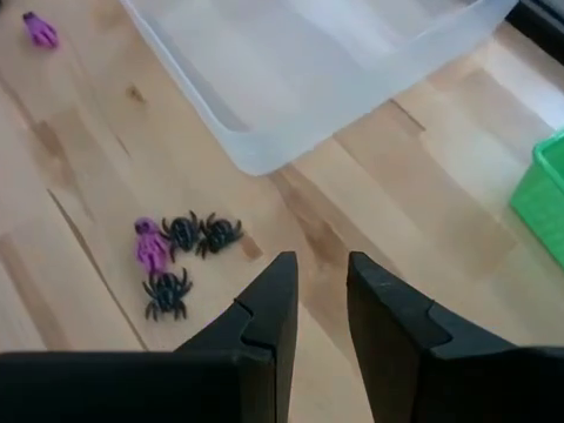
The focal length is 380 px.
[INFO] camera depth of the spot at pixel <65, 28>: 30.3 cm
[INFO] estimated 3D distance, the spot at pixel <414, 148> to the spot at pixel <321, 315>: 13.0 cm
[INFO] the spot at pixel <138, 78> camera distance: 28.5 cm
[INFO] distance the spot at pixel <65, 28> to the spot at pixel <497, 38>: 34.1 cm
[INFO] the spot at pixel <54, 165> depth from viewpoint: 26.0 cm
